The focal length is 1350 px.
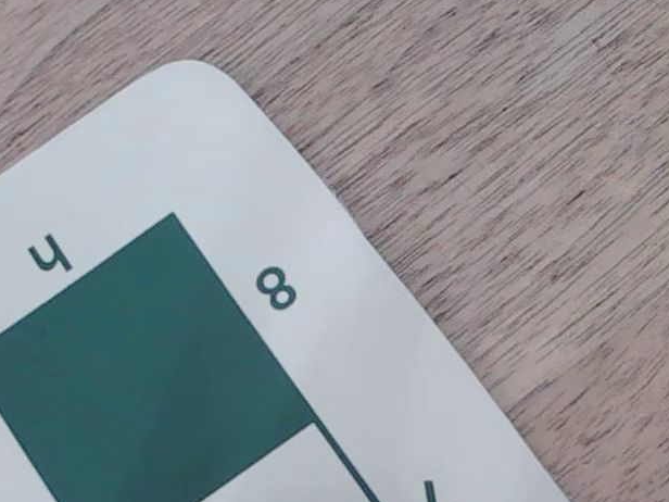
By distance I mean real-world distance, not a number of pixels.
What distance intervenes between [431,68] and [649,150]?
35 millimetres

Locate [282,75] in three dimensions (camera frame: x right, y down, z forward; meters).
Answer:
(-0.008, -0.027, 0.205)

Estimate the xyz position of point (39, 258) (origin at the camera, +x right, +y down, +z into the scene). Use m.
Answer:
(-0.044, 0.001, 0.198)

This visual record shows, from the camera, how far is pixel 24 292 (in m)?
0.197

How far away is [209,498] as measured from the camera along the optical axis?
0.610 ft

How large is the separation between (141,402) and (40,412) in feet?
0.050

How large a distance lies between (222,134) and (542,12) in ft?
0.174

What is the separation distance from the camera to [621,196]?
0.640ft

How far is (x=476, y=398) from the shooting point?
187 millimetres

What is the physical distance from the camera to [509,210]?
0.196 m

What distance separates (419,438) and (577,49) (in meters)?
0.065

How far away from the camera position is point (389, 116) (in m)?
0.202

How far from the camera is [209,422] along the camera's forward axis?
189 millimetres

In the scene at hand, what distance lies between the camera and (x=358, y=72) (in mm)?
204

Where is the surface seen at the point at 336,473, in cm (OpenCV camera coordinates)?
(0.0, 3.1, 18.6)

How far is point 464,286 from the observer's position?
0.193m

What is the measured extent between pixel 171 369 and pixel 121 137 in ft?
0.123

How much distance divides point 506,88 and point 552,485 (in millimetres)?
60
